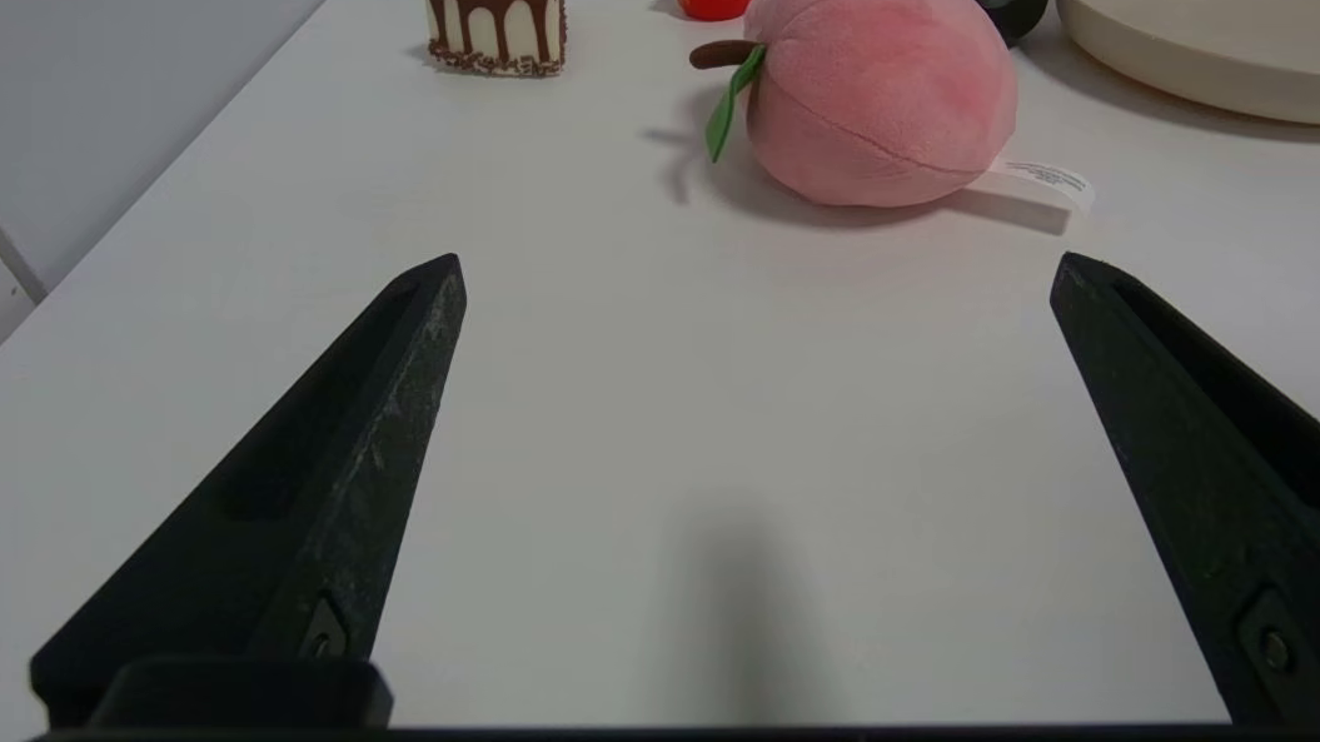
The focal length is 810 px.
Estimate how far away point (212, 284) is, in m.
0.305
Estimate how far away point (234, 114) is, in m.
0.407
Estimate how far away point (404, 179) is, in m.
0.357
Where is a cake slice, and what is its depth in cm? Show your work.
Position in the image: (494, 5)
Endpoints: (428, 9), (563, 9)
Span in the image = 563 - 428 = 135 px
Physical span ≈ 7.1 cm
Depth = focal length × physical span / span in the image = 810 × 7.1 / 135 = 42.6 cm
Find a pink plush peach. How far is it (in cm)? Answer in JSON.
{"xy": [883, 86], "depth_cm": 27.9}
